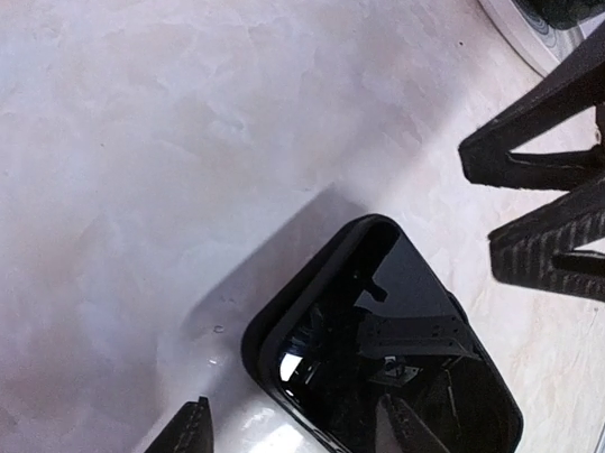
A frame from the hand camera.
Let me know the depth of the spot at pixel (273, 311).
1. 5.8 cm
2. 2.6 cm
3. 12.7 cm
3.
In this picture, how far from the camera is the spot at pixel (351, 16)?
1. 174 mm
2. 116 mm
1.
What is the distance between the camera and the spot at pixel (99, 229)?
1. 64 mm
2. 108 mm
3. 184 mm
2.
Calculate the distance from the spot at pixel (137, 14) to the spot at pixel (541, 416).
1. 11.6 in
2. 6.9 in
1.
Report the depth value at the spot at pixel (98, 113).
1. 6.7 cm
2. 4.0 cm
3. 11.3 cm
3.
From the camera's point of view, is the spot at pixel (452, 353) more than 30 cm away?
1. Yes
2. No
2.
